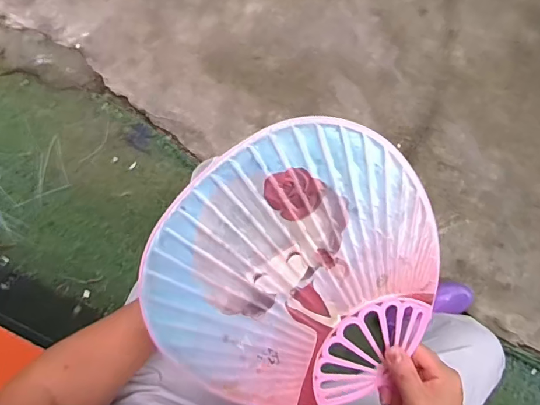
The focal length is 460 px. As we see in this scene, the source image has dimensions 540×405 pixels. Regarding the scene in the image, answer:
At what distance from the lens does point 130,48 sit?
123.0cm

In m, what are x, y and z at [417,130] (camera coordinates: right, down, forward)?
(0.373, -0.180, 1.159)

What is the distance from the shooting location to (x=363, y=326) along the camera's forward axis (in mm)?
403

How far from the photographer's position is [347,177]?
384mm

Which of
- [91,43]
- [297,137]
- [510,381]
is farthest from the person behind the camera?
[91,43]

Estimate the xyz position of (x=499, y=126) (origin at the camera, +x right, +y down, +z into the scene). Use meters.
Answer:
(0.593, -0.197, 1.186)

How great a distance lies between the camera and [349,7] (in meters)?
1.253

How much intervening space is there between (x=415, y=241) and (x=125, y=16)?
1.139 metres

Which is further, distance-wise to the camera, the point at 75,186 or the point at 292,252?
the point at 75,186

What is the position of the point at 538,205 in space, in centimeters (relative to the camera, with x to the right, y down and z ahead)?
(67.8, 0.7, 115.2)

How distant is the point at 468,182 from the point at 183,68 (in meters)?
0.802

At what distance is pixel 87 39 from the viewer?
1.231 metres

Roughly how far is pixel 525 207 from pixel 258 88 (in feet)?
2.477

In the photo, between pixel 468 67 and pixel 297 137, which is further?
pixel 468 67

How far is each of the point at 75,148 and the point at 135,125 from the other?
6.28 inches

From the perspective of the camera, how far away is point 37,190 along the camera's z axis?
1.159 m

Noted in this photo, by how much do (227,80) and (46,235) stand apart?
0.608 meters

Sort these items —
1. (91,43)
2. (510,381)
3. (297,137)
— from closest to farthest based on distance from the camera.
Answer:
(297,137)
(510,381)
(91,43)

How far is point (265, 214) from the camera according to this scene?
1.264ft

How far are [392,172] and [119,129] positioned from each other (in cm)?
96.2

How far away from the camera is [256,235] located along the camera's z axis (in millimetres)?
386

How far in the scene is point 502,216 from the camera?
1.149 metres
